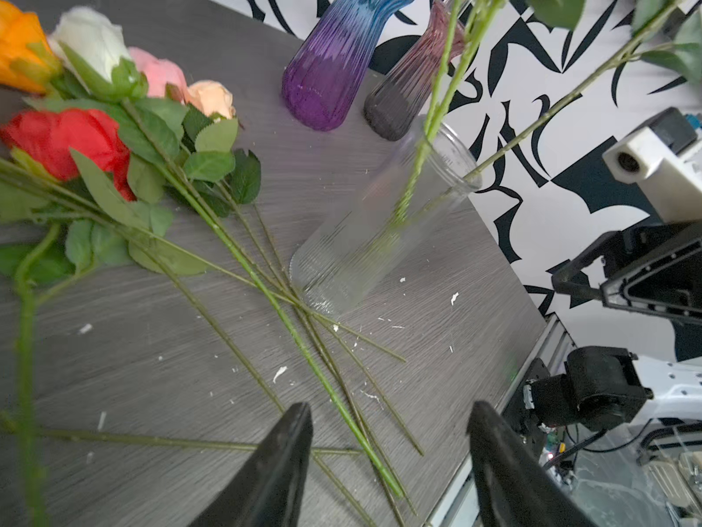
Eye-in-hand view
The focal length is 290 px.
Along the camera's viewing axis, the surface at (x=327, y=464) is 0.262m out.
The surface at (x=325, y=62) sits 0.399m from the camera.
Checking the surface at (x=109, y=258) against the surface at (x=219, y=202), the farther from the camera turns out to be the surface at (x=219, y=202).
